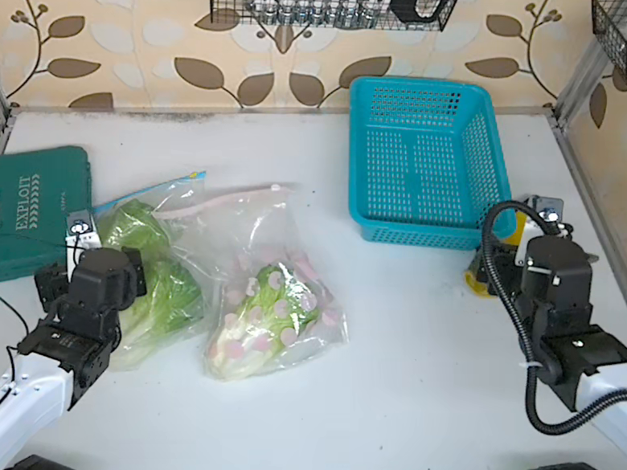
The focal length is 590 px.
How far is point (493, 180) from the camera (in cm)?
100.6
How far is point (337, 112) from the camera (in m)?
1.231
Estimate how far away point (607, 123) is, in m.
1.159
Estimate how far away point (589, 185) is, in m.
1.161
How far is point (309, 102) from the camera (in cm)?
125.9
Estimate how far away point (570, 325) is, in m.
0.641
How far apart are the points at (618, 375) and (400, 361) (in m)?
0.355
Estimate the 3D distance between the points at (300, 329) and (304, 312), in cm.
2.4
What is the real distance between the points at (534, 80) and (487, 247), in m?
0.575
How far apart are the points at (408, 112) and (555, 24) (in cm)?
30.5
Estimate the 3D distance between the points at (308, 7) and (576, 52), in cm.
59.9
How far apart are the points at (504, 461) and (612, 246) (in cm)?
48.7
